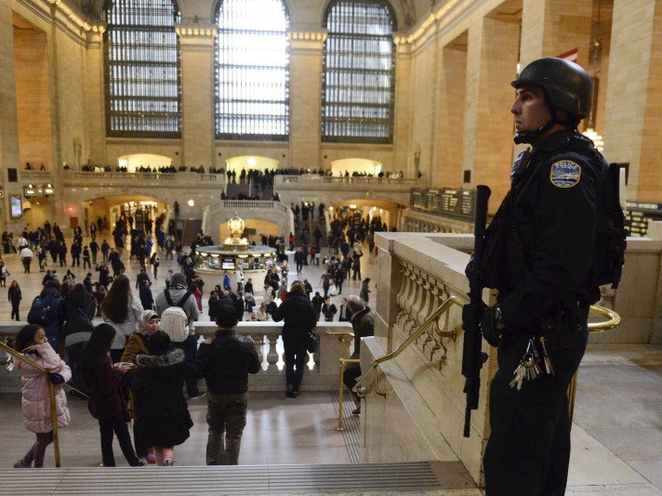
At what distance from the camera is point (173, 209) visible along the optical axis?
28860 mm

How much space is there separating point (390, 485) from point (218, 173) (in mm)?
30052

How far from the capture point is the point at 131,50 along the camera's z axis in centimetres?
3570

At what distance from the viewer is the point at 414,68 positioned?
3575 cm

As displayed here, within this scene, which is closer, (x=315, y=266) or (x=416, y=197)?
(x=315, y=266)

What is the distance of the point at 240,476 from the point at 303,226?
25.1 m

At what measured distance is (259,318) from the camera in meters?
10.1

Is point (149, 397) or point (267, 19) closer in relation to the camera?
point (149, 397)

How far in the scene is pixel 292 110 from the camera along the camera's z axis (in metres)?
36.7

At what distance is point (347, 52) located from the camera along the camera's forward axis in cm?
3737

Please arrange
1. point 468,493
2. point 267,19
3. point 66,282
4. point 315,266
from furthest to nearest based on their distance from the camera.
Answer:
point 267,19, point 315,266, point 66,282, point 468,493

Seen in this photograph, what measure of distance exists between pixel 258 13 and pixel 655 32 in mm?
29329

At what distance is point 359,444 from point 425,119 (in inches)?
1181

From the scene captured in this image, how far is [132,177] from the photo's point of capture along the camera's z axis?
30008 mm

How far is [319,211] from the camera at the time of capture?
2924 cm

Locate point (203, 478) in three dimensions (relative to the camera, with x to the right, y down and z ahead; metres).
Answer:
(-0.64, 1.15, 2.56)

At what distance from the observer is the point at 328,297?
11.5m

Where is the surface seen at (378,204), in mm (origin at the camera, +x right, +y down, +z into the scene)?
(3191, -2888, 34539)

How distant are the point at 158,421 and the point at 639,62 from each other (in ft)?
46.1

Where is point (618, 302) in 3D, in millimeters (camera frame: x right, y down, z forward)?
(2567, 485, 4658)

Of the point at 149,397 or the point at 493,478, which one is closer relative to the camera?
the point at 493,478

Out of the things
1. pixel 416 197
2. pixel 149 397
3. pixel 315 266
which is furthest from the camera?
pixel 416 197

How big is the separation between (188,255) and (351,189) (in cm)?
1493
